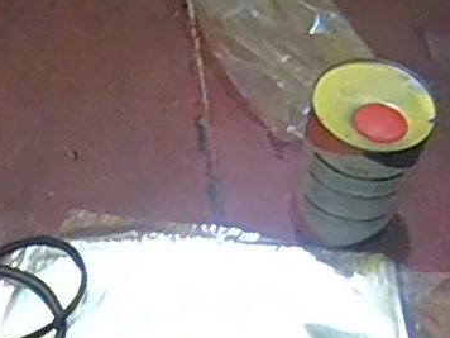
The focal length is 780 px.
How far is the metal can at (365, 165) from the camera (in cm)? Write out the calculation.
Endpoints: (379, 59), (346, 247)
Actual size ≈ 16.5 cm
Size in pixels = √((379 − 346)² + (247 − 59)²) = 191 px
Depth = focal length × actual size / size in pixels = 780 × 16.5 / 191 = 67.4 cm
